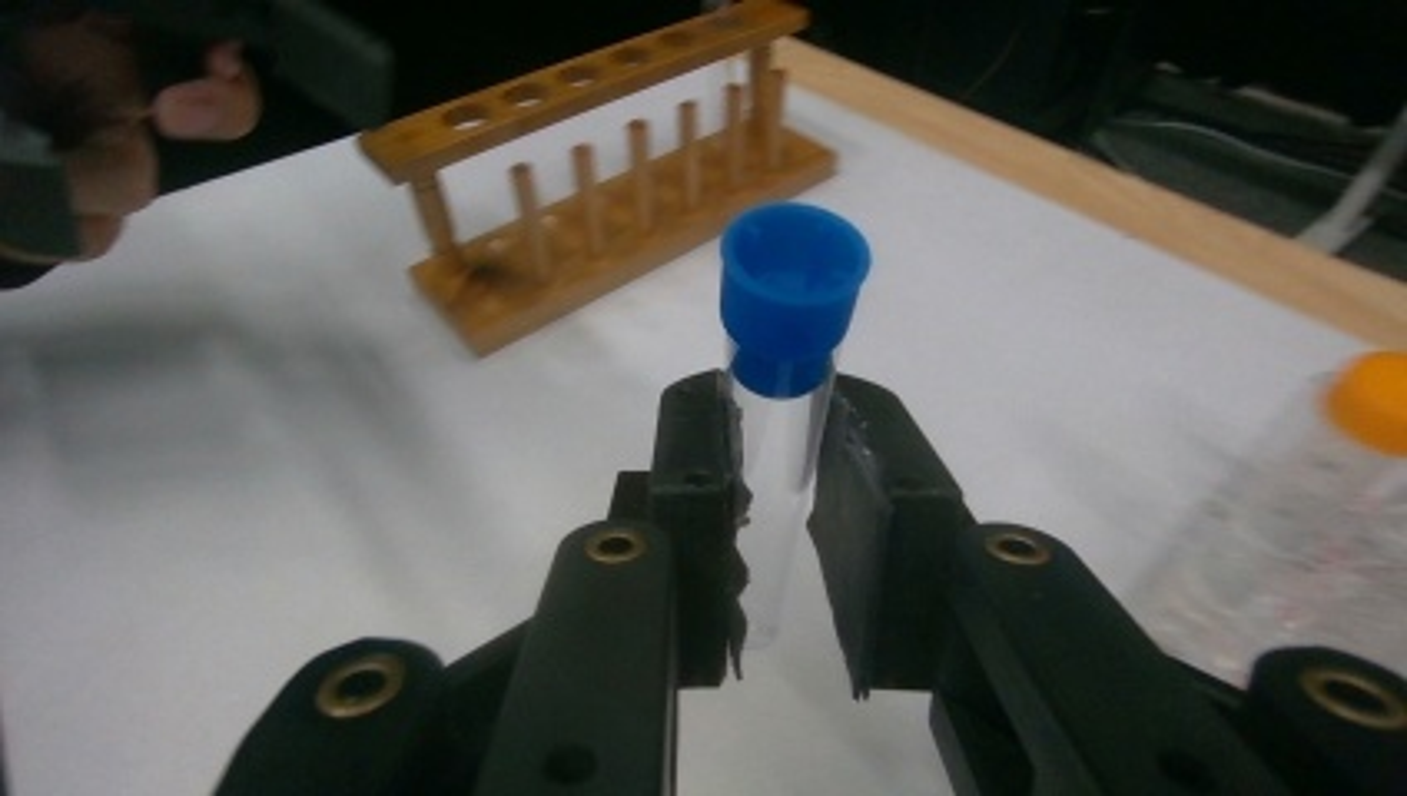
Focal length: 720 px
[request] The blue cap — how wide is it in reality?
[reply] Around 12 millimeters.
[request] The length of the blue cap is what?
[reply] Around 19 millimeters.
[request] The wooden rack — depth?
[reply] Around 345 millimeters.
